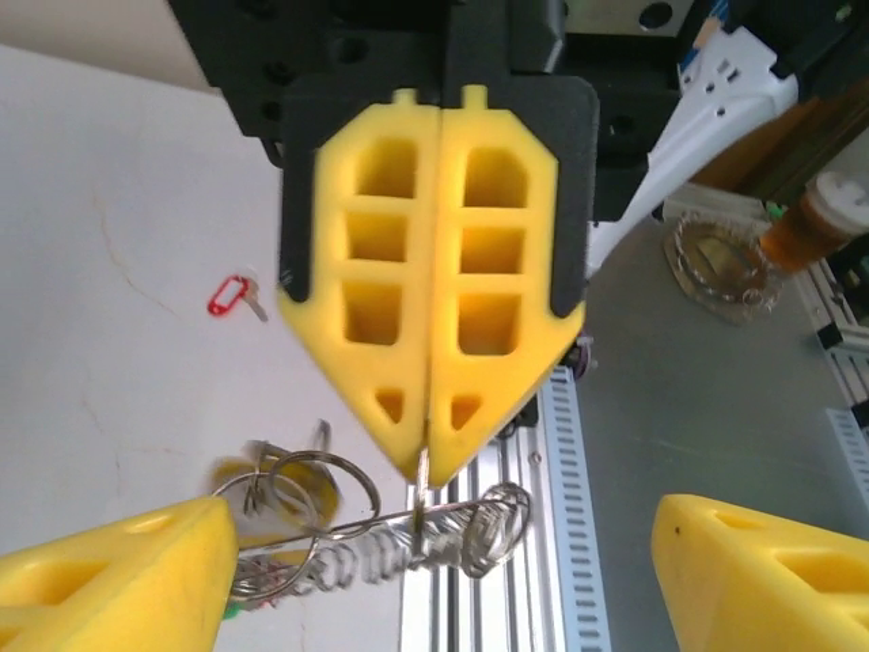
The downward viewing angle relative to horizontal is 54 deg.
